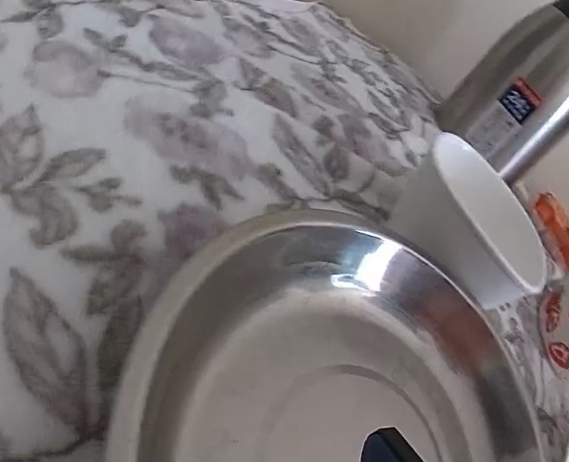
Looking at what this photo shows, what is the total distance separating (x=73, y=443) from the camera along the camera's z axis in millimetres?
120

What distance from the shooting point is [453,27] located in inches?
22.48

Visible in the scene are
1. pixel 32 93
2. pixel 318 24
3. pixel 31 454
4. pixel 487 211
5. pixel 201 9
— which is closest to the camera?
pixel 31 454

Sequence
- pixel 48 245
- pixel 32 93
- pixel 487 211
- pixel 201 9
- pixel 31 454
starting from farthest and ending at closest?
pixel 201 9 → pixel 487 211 → pixel 32 93 → pixel 48 245 → pixel 31 454

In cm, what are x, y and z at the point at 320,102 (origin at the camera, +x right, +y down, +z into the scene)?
(3.2, -10.3, 35.4)

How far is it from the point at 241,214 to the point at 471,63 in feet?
1.724

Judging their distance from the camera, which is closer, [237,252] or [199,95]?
[237,252]

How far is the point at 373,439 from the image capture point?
0.105 meters

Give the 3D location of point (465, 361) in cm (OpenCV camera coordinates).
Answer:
(10.6, 6.8, 23.6)

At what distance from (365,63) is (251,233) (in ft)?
1.294

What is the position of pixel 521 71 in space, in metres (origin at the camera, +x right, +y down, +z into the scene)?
(0.258, -0.173, 0.412)

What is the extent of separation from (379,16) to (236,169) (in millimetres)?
487

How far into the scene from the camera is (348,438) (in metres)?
0.180

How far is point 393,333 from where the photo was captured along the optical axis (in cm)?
23.6

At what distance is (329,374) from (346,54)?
1.281ft

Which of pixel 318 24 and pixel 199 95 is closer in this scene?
pixel 199 95

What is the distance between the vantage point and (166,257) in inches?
7.27

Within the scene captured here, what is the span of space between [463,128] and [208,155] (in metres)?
0.345

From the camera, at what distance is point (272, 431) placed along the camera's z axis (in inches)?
6.41

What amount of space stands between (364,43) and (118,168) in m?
0.457

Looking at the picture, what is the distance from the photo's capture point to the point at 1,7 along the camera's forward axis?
242 millimetres

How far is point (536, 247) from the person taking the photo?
28.5cm

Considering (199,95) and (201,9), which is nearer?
(199,95)
